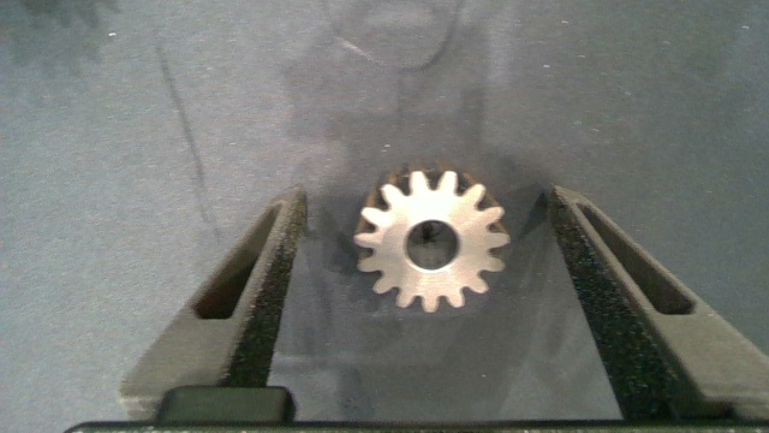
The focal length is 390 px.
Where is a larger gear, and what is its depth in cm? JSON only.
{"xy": [439, 206], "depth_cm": 10.5}
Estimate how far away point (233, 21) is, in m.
0.113
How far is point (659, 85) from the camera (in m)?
0.115
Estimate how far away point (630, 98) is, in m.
0.117
